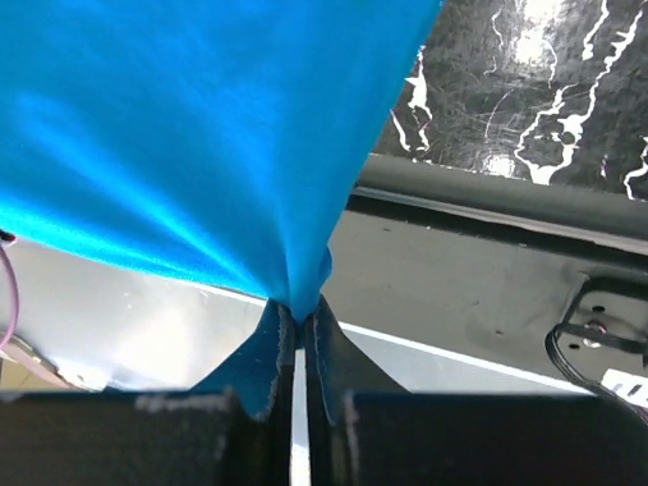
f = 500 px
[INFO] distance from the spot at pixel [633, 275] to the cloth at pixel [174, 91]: 236 millimetres
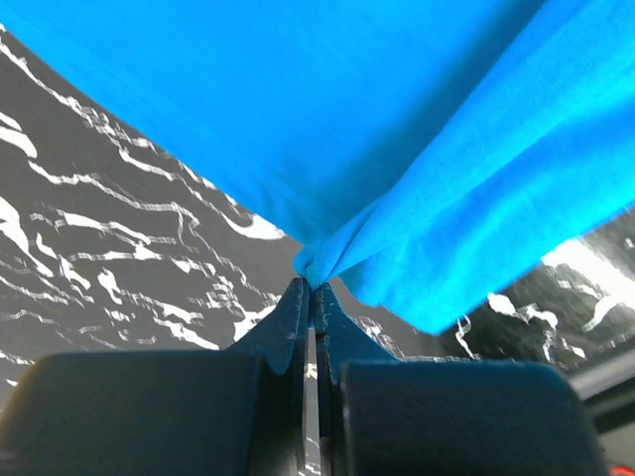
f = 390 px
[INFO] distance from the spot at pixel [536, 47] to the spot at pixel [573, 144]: 39 millimetres
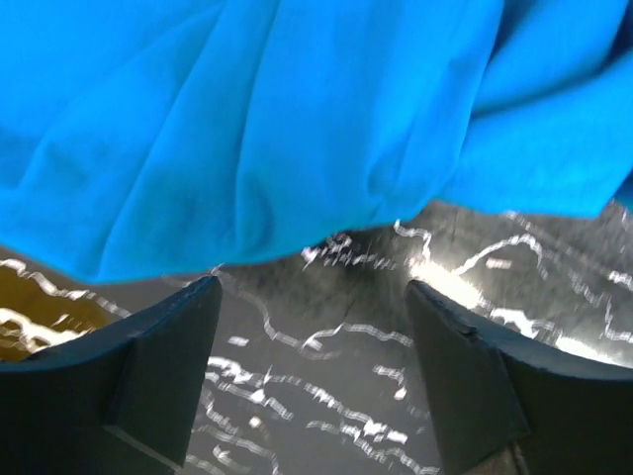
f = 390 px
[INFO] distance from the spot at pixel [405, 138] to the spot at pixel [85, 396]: 113 millimetres
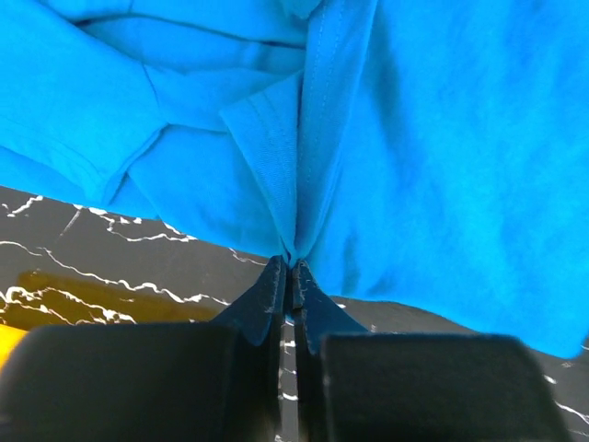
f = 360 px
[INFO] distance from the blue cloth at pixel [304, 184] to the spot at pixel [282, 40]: 67 millimetres
